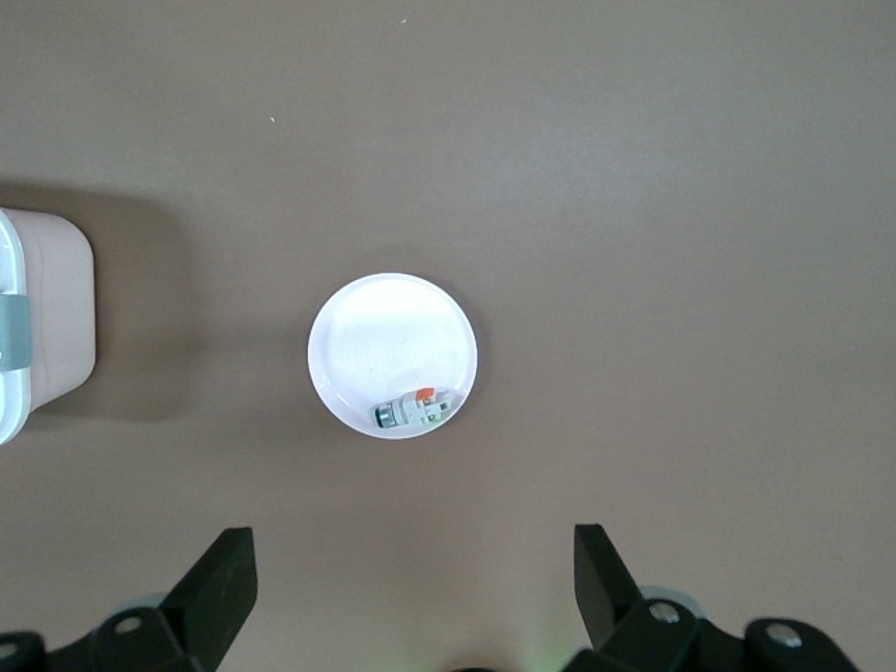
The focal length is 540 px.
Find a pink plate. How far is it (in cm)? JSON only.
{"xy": [378, 338], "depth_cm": 59.8}
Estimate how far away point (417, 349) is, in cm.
59.9
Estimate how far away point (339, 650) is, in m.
0.675
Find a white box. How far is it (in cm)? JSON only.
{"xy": [51, 315], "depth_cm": 51.6}
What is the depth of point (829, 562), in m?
0.633
